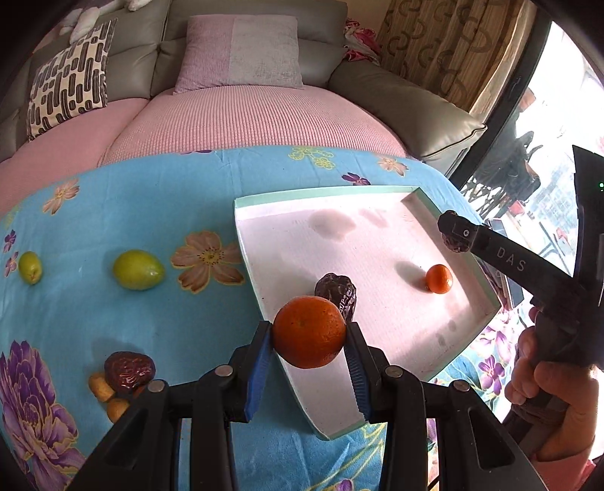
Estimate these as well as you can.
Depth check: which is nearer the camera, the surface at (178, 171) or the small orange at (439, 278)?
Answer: The small orange at (439, 278)
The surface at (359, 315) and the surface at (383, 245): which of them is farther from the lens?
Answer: The surface at (383, 245)
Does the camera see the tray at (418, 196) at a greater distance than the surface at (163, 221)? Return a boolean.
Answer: True
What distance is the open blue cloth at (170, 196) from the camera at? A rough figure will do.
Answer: Roughly 25cm
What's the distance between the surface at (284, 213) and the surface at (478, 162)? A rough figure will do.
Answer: Roughly 108cm
